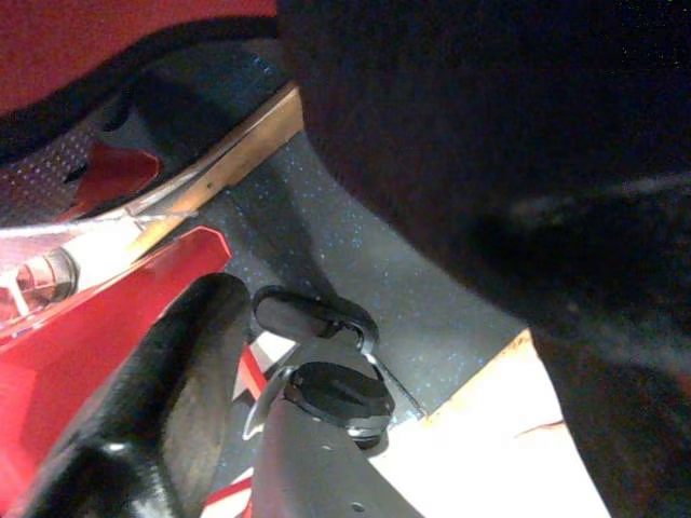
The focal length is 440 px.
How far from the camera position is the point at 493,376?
70.6cm

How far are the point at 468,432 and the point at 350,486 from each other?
0.57 metres

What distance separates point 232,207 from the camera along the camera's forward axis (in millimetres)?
624

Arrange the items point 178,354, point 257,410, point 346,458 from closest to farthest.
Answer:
point 178,354 < point 346,458 < point 257,410

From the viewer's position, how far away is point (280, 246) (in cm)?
63.6

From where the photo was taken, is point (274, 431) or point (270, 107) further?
point (270, 107)

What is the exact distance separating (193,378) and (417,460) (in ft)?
2.48

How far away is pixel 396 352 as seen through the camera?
658 millimetres

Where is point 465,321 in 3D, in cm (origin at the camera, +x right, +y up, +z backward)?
(17.8, -9.2, -66.1)

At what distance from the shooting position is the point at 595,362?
0.236 feet

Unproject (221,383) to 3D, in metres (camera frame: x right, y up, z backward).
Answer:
(-0.022, -0.022, -0.077)

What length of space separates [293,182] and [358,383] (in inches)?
13.89

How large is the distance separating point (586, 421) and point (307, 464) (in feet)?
0.64

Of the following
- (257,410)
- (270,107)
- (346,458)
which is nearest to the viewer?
(346,458)

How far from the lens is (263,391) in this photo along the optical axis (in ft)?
1.14

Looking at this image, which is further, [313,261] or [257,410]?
[313,261]

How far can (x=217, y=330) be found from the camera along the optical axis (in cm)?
7.9

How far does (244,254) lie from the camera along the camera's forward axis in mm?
635

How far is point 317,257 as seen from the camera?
2.102 feet

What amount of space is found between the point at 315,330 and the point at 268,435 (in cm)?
30.8

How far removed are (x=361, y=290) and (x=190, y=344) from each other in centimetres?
58.5

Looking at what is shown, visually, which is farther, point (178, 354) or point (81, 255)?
point (81, 255)

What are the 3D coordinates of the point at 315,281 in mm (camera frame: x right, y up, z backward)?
(-45, -32, -644)
